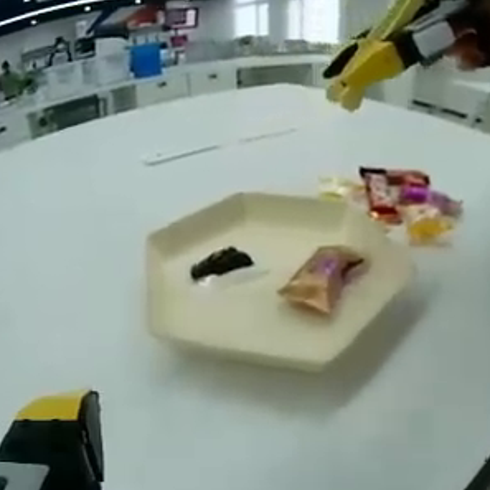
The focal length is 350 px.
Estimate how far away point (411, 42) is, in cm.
23.1
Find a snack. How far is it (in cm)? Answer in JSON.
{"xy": [314, 287], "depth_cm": 25.0}
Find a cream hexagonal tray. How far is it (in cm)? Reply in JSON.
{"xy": [236, 317], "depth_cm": 24.7}
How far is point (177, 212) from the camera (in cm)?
39.4
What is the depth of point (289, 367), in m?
0.20
